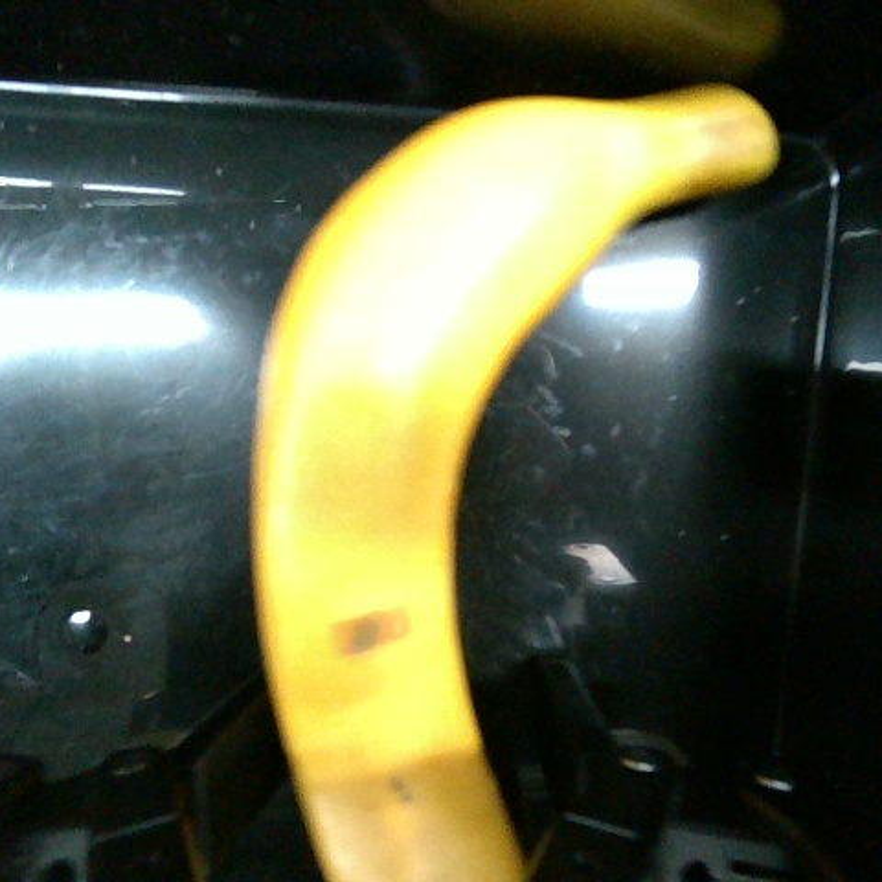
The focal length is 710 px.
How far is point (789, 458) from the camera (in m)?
0.15
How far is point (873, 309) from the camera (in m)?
0.14
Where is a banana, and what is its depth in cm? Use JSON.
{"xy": [383, 460], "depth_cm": 10.5}
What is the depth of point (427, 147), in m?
0.11
